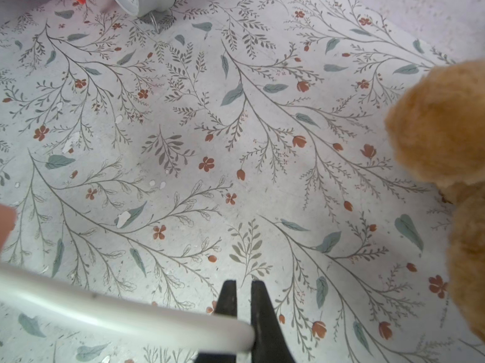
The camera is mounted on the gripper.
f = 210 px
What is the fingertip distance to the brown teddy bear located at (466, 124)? 12.4 cm
